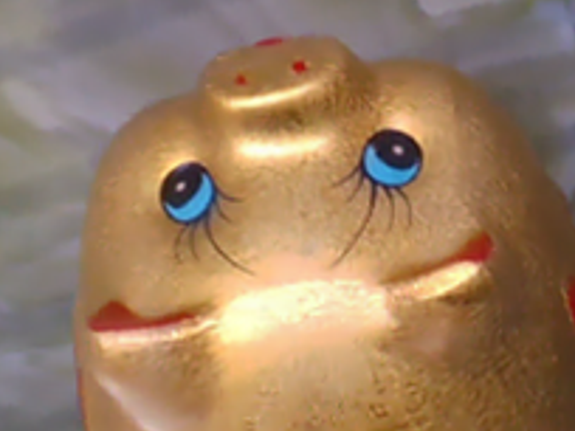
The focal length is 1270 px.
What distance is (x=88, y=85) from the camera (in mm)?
352

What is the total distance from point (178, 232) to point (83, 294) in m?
0.029

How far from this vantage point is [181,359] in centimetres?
26.2

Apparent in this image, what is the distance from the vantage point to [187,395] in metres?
0.264

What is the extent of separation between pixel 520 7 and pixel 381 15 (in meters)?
0.037

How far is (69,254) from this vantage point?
382mm

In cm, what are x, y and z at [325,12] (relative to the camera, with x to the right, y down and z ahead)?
(1.0, -5.4, 33.8)

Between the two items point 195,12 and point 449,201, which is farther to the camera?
point 195,12

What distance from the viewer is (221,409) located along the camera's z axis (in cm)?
26.5

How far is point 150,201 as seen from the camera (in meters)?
0.284

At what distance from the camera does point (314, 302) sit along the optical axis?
0.852ft

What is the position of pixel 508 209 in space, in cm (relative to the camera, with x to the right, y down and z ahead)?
(4.8, -0.1, 27.5)

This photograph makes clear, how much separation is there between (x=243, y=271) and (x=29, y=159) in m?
0.122

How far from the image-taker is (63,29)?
0.343 m

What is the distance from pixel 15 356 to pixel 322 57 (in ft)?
0.573

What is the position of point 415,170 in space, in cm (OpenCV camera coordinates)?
(2.8, -1.0, 27.2)

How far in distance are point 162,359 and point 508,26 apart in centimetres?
14.0

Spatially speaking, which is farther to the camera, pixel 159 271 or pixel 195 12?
pixel 195 12

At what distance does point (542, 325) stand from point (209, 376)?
0.237 ft

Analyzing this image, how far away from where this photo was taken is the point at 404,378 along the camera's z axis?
259mm
